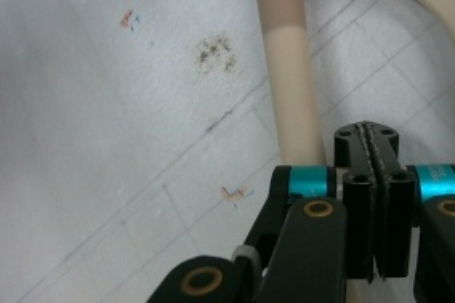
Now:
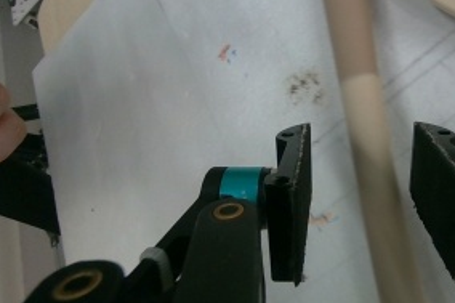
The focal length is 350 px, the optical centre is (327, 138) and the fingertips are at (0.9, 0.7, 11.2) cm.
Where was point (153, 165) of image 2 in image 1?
[51, 150]
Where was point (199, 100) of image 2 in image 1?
[100, 73]
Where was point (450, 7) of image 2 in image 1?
out of view
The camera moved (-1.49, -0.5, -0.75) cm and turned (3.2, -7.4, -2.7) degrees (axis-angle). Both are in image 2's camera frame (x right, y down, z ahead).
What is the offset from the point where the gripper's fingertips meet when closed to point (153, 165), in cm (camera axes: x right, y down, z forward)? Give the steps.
Same point in image 1: (51, 150)
Lens distortion: small
Corrected for the turn = (51, 150) rotated by (-3.2, 7.4, 2.7) degrees = (117, 157)
Disparity in x = 117 - 153 = -36 px
Pixels from centre = 117 - 327 = -210 px
Depth = (focal length × move right - pixels from centre × move ahead) / disparity = (350 × (-1.49) - (-210) × (-0.75)) / (-36) = (-521.5 - 157.5) / (-36) = -679 / (-36) = 18.9 cm
Right of the camera = (x - centre x) × depth / focal length = (153 - 327) × 18.9 / 350 = -9.4 cm
Down from the camera = (y - centre y) × depth / focal length = (165 - 138) × 18.9 / 350 = 1.5 cm
From the fingertips = (right, down, depth) - fingertips = (-9.4, 1.5, 18.9) - (0.9, 0.7, 11.2) = (-10.3, 0.8, 7.7) cm
Between the fingers? no
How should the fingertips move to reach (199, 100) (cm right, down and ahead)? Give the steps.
Same point in image 1: (100, 73)
Lens distortion: small
Corrected for the turn = (100, 73) rotated by (-3.2, 7.4, 2.7) degrees = (164, 88)
Disparity in x = 164 - 199 = -35 px
Pixels from centre = 164 - 327 = -163 px
Depth = (focal length × move right - pixels from centre × move ahead) / disparity = (350 × (-1.49) - (-163) × (-0.75)) / (-35) = (-521.5 - 122.25) / (-35) = -643.75 / (-35) = 18.4 cm
Right of the camera = (x - centre x) × depth / focal length = (199 - 327) × 18.4 / 350 = -6.7 cm
Down from the camera = (y - centre y) × depth / focal length = (100 - 138) × 18.4 / 350 = -2.0 cm
From the fingertips = (right, down, depth) - fingertips = (-6.7, -2.0, 18.4) - (0.9, 0.7, 11.2) = (-7.6, -2.7, 7.2) cm
Between the fingers? no
